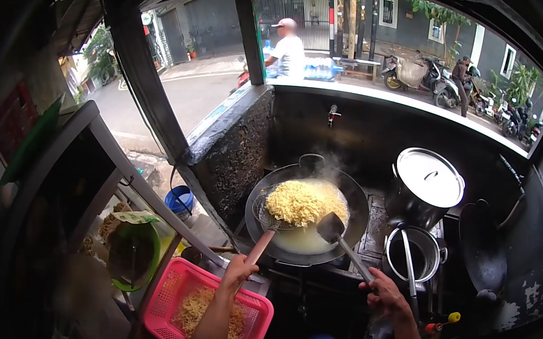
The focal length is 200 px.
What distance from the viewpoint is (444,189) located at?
1.857ft

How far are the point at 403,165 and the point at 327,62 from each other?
1.750m

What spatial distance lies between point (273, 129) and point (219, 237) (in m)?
1.117

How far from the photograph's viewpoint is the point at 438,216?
613 mm

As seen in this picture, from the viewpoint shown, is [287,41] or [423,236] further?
[287,41]

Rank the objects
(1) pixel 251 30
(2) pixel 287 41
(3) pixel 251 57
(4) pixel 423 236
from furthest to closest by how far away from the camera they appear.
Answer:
1. (2) pixel 287 41
2. (3) pixel 251 57
3. (1) pixel 251 30
4. (4) pixel 423 236

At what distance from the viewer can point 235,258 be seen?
1.743ft

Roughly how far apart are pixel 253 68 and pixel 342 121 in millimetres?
478

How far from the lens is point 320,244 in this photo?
661 millimetres

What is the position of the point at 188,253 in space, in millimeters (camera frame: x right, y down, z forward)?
(-347, 337, 731)

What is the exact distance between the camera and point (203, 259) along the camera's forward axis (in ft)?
2.238

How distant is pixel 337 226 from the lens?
67.4 cm

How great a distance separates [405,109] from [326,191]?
633 millimetres

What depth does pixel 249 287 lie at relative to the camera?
63.6 cm

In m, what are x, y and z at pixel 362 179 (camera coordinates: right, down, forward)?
(0.420, 0.043, 0.865)

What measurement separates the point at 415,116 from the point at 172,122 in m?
1.122

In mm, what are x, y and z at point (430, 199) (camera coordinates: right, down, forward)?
(578, 96, 561)

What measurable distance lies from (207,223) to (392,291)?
173.1 centimetres

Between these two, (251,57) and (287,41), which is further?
(287,41)

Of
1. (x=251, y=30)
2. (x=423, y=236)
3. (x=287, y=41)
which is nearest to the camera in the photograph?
(x=423, y=236)

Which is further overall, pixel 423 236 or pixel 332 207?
pixel 332 207

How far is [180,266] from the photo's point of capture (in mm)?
589

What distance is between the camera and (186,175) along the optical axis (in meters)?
0.646
